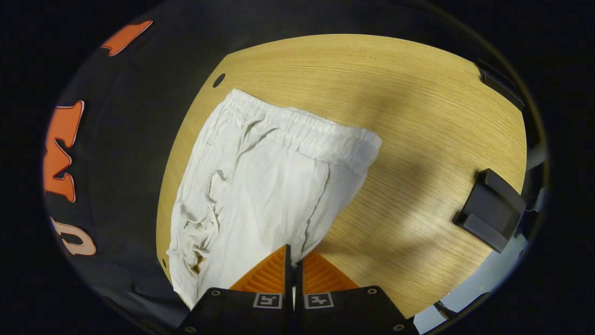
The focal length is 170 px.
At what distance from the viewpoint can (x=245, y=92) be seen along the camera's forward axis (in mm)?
274

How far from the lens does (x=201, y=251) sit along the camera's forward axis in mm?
224

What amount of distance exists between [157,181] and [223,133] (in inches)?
17.96

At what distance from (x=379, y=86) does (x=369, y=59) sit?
5.9 cm

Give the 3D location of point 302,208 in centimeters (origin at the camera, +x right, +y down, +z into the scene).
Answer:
(0.5, 4.2, 14.9)

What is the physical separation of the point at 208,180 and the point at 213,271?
0.18 meters

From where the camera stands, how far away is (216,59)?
0.44 m

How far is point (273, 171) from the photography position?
182mm

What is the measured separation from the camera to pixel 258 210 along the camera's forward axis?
18.0 centimetres

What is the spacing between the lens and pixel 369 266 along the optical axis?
11.4 centimetres

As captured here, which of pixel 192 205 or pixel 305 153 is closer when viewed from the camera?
pixel 305 153

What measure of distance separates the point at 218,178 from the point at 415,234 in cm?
25.9

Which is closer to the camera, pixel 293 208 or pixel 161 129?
pixel 293 208

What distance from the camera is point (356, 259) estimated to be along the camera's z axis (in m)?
0.12

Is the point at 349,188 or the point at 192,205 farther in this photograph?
the point at 192,205

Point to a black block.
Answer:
(491, 210)

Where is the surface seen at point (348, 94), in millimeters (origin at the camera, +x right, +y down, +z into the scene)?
(56, -90, 164)

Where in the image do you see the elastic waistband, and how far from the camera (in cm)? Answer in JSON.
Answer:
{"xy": [305, 131], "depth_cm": 17.0}

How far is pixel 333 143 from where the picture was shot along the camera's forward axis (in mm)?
150
